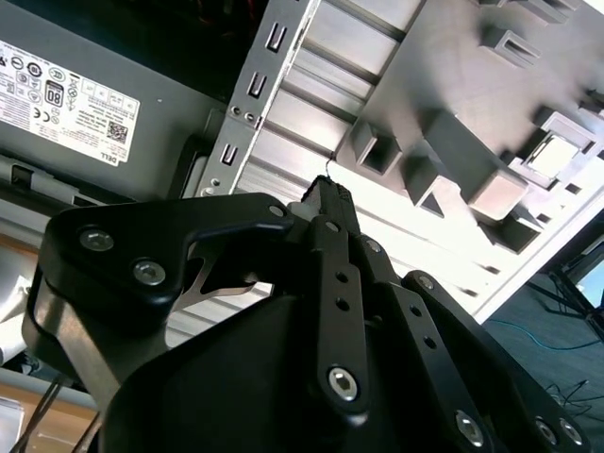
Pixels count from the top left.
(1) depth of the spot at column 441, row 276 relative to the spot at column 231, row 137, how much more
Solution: 26.0 centimeters
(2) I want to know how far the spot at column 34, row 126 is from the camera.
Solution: 20.1 centimeters
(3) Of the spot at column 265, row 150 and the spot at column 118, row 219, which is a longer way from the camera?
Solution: the spot at column 265, row 150
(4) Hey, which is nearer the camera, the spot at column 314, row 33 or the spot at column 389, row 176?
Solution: the spot at column 314, row 33
